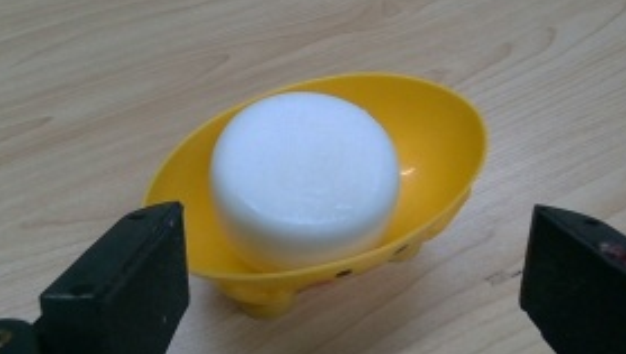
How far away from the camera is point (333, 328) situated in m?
0.194

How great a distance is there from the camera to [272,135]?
0.165 m

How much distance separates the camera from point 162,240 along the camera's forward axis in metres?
0.084

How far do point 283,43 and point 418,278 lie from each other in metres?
0.156

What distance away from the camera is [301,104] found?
175 mm

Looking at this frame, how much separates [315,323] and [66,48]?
209mm

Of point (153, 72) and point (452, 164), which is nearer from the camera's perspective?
point (452, 164)

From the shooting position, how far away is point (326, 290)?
0.666 feet

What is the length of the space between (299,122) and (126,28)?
171mm

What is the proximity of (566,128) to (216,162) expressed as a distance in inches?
7.52

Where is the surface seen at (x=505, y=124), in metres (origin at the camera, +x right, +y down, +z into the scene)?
(0.101, -0.027, 0.257)

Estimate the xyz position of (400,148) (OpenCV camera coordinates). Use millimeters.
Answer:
(36, -11, 201)

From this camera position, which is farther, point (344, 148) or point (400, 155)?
point (400, 155)

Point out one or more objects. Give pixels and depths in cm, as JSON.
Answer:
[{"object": "yellow oval bowl", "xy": [443, 140], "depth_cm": 19.3}, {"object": "white round puck", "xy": [304, 178], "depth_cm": 15.6}]

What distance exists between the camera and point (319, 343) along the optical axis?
190 millimetres

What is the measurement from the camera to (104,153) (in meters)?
0.238

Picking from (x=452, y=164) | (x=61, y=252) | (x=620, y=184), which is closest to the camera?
(x=452, y=164)

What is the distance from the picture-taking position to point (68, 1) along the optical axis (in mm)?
298
